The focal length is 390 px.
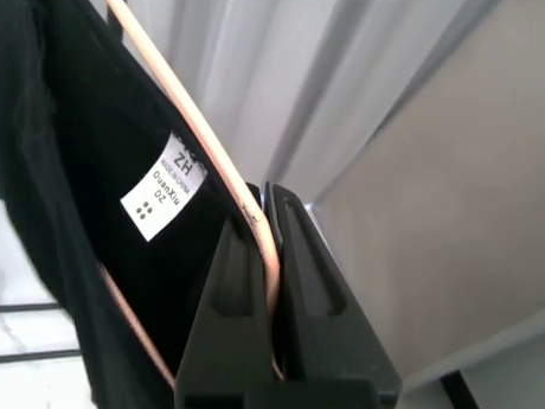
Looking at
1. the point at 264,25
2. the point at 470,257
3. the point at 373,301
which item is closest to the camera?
the point at 264,25

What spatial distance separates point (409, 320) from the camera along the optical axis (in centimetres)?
132.4

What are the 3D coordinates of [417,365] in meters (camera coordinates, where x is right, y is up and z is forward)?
(0.474, -0.532, 1.296)

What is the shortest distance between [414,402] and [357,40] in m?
1.21

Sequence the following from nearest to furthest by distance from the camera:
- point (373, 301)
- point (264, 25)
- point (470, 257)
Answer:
point (264, 25), point (470, 257), point (373, 301)

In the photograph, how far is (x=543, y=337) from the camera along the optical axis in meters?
1.08

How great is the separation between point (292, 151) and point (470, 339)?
2.579 feet

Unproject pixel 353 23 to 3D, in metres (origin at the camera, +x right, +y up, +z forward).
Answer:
(0.211, 0.478, 1.024)

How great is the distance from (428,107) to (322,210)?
1.922 ft

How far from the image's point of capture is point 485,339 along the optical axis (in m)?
1.12

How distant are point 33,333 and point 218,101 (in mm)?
829

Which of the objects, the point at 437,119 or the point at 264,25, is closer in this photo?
the point at 264,25

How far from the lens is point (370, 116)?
1.35 meters

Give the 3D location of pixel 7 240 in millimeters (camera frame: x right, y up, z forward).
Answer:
(-829, -112, 1093)

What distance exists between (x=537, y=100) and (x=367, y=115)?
18.21 inches

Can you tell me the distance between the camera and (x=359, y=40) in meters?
1.08

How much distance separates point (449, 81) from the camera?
48.92 inches

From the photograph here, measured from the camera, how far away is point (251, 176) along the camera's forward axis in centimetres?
131.9

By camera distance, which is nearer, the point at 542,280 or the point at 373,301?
the point at 542,280

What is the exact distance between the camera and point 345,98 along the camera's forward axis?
4.042 feet

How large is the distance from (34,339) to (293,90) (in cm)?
101.2

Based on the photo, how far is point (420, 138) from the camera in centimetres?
131.9
